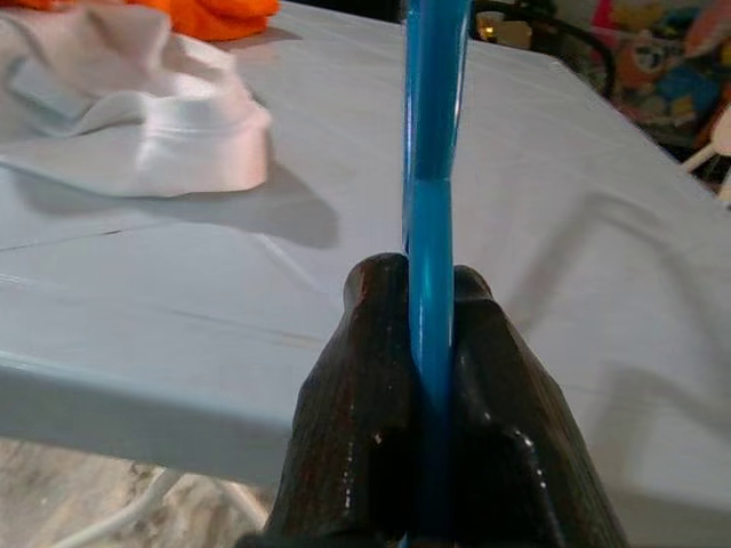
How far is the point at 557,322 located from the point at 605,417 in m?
0.047

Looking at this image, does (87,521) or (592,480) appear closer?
(592,480)

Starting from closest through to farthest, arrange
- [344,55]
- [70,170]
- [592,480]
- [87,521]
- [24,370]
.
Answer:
[592,480] → [24,370] → [70,170] → [344,55] → [87,521]

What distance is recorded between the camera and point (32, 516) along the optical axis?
0.761 metres

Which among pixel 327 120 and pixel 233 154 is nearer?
pixel 233 154

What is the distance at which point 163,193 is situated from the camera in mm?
204

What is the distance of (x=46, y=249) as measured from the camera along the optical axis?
0.169m

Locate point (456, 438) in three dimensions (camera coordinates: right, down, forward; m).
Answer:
(0.013, 0.023, 0.063)

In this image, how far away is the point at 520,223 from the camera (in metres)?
0.262

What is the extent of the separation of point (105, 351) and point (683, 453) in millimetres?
183

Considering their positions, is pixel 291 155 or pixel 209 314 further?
pixel 291 155

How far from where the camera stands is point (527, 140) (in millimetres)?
388

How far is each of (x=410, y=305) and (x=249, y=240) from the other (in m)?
0.142

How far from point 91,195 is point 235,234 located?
6.5cm

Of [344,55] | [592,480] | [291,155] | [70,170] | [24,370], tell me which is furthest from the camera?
[344,55]

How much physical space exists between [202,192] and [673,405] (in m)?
0.212

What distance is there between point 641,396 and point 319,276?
4.95 inches

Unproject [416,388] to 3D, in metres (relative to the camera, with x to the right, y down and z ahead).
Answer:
(0.007, 0.016, 0.063)

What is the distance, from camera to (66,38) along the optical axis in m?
0.248

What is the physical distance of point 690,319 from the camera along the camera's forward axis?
211 millimetres

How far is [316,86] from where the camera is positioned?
0.393 metres

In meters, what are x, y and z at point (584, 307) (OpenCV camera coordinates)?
(0.097, 0.017, 0.205)

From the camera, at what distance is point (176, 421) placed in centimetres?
13.7
